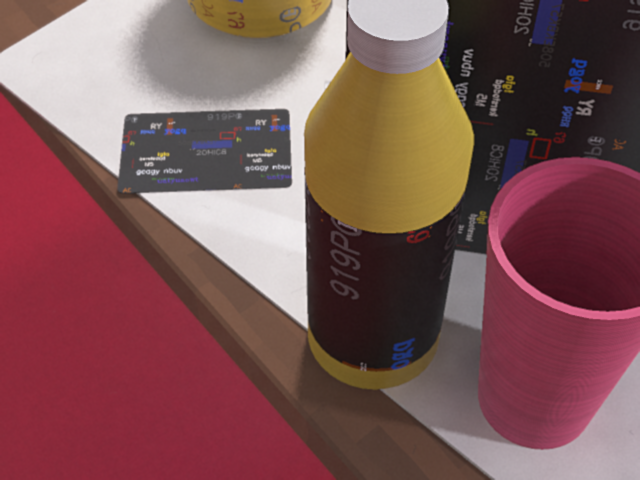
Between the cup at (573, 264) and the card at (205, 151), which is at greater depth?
The card.
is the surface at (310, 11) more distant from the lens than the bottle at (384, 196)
Yes.
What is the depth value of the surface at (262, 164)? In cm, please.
Approximately 50.4 centimeters.
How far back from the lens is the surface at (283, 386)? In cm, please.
Approximately 43.1 centimeters.
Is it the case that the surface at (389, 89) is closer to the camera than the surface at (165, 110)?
Yes.
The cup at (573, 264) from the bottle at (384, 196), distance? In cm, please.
Approximately 10.4 centimeters.
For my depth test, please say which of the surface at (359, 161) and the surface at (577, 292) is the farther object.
The surface at (577, 292).
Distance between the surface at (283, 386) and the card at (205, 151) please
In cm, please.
Approximately 14.0 centimeters.
